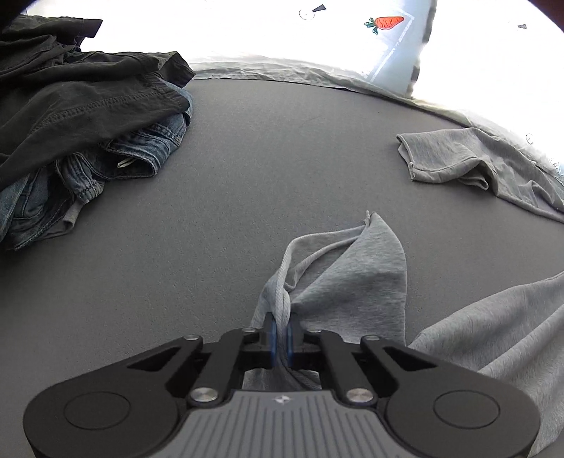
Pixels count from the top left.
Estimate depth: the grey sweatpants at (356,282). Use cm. 17.0
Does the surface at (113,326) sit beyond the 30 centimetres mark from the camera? nope
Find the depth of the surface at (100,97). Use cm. 20.7
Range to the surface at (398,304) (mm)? 168
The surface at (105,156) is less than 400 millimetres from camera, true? yep
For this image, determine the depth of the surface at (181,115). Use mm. 294
